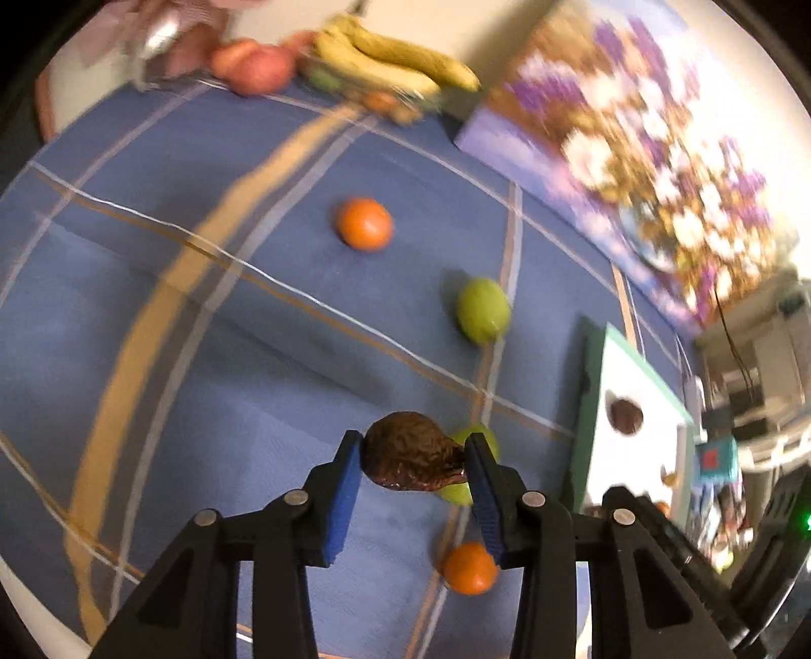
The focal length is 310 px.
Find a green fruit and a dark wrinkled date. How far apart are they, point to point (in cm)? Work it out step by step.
Green fruit: at (482, 305), depth ≈ 21.4 cm
Dark wrinkled date: at (406, 451), depth ≈ 10.8 cm
Difference in the image plane ≈ 8.7 cm
Depth difference = 21.4 − 10.8 = 10.6 cm
Total distance = √(difference in the image plane² + depth difference²) = √(8.7² + 10.6²) = 13.7 cm
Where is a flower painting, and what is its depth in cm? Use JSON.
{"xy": [561, 124], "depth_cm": 27.0}
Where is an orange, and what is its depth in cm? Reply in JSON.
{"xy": [469, 571], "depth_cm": 15.6}
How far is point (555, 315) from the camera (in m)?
0.287
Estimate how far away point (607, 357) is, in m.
0.303
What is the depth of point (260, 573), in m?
0.048
